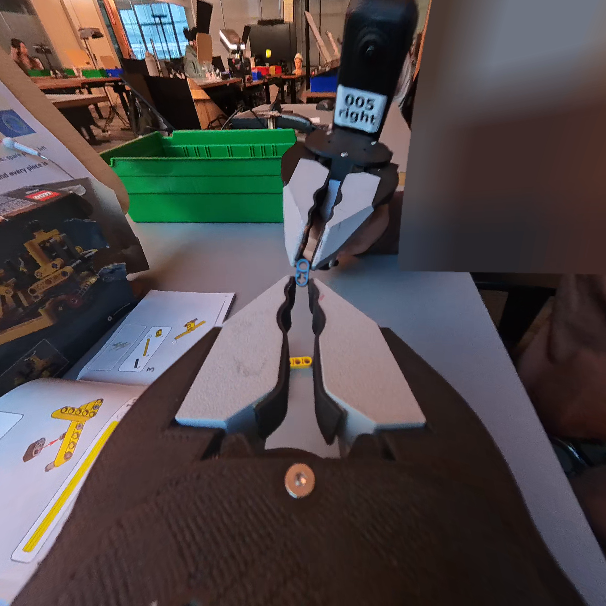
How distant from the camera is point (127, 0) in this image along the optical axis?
479.7cm

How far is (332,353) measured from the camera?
0.277 feet

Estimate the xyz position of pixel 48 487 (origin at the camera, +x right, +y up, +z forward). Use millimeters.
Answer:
(-124, -90, 124)

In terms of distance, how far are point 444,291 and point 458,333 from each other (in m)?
0.06

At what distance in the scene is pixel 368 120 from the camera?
0.698 ft

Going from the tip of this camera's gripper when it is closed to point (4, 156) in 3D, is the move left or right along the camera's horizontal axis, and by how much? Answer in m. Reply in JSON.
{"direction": "left", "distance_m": 0.289}

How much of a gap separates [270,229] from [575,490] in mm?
426

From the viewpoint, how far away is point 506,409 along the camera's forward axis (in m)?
0.19

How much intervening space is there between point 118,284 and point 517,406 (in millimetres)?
361

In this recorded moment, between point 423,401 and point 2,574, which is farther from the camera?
point 2,574

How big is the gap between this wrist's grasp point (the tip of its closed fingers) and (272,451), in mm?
119

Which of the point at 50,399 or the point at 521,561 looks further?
the point at 50,399

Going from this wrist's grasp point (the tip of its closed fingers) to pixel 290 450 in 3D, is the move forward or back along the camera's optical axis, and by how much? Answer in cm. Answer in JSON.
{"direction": "forward", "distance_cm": 2.0}

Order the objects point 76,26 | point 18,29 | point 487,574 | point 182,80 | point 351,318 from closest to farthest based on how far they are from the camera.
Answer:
1. point 487,574
2. point 351,318
3. point 182,80
4. point 18,29
5. point 76,26

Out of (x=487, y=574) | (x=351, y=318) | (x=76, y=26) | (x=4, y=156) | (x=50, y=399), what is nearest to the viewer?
(x=487, y=574)

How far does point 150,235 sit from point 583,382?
0.56 m

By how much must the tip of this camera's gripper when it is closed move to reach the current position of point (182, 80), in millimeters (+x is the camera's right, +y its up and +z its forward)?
(-482, 872, 864)

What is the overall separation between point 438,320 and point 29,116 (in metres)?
0.48

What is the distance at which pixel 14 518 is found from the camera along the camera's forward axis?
0.12 m

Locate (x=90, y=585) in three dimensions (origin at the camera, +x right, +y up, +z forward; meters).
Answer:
(-0.032, -0.042, 0.038)

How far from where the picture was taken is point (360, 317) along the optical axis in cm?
10.0

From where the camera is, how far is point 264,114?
58.1 cm

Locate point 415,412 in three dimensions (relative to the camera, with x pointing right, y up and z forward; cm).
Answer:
(2.9, -2.8, 6.6)

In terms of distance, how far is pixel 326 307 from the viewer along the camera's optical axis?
105 mm

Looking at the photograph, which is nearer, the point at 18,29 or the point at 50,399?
the point at 50,399

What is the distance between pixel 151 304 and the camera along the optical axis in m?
0.28

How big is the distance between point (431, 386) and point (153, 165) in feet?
1.45
